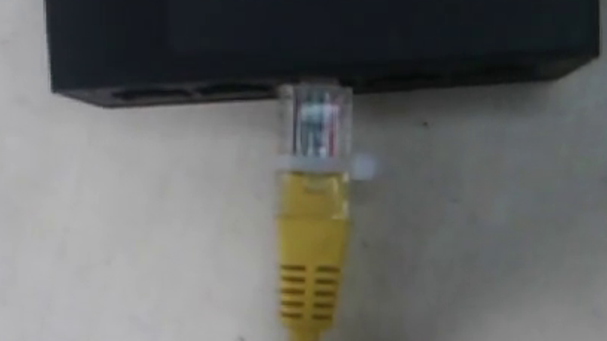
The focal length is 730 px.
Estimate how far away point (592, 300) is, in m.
0.129
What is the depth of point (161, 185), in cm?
13.6
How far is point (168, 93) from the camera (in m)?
0.119
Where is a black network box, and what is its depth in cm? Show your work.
Pixel: (165, 15)
Edges: (48, 18), (598, 18)
Apparent size = 598 - 48 = 550 px
Physical size: about 7.9 cm
Depth = focal length * physical size / apparent size = 730 * 7.9 / 550 = 10.5 cm
